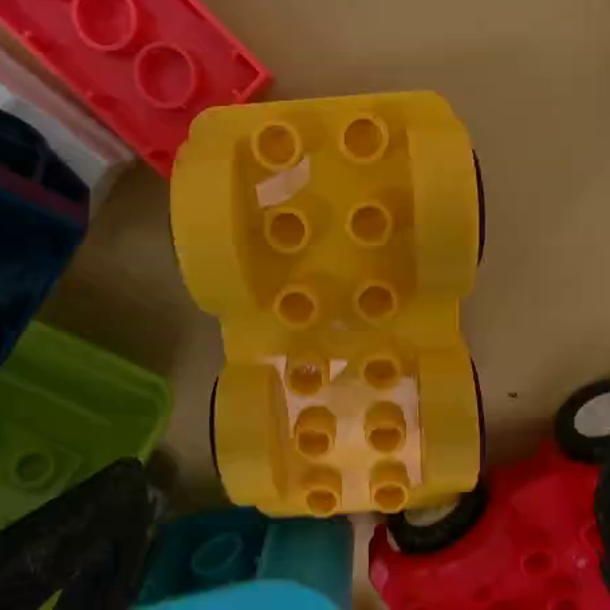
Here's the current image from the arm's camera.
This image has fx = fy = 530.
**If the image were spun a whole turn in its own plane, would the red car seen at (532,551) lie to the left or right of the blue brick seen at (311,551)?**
right

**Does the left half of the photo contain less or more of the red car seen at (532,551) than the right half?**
less

